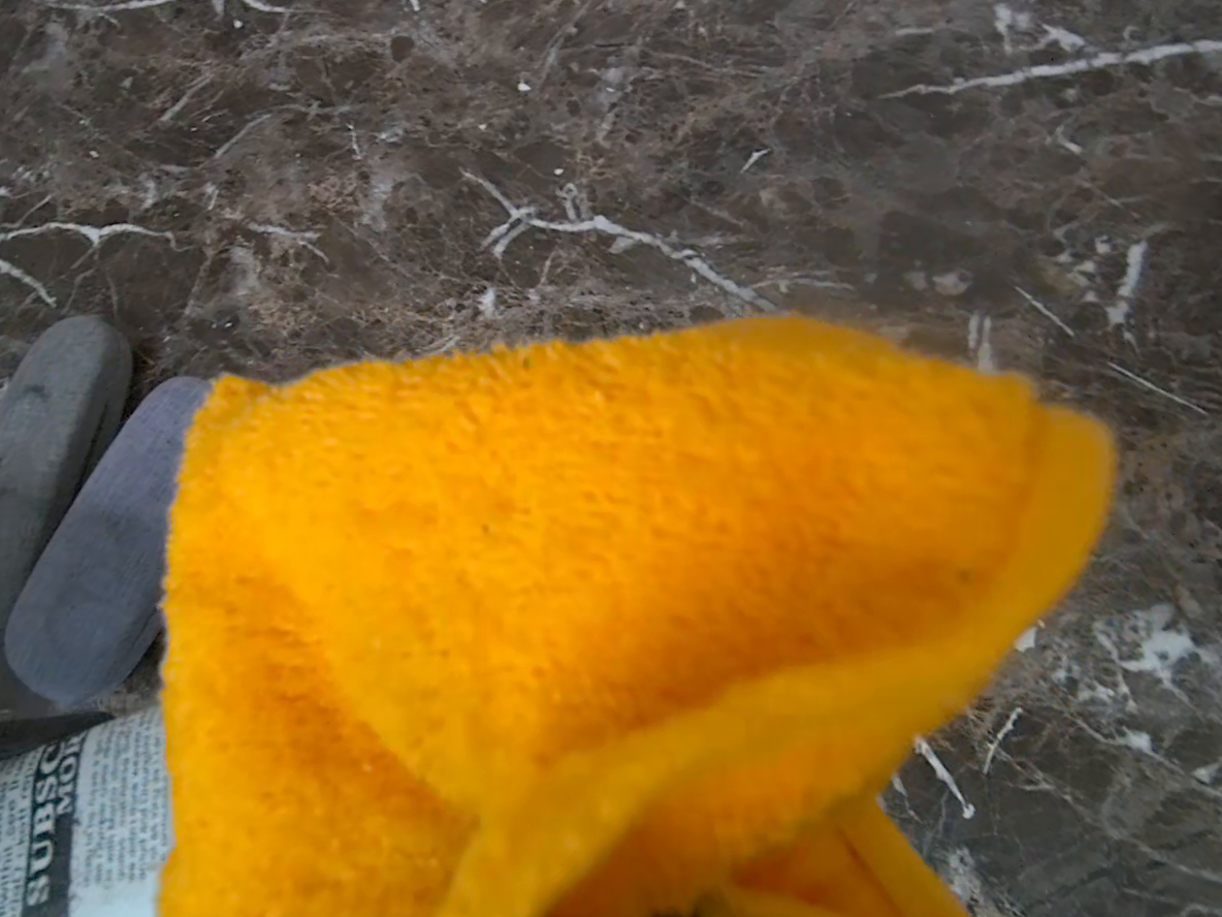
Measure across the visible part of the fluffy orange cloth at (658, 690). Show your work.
Real size ~ 10.7 cm
Edges: (165, 690), (976, 690)
Size in the image = 976 - 165 = 811 px
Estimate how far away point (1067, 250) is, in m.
0.312
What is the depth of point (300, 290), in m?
0.390
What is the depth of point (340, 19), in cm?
43.1
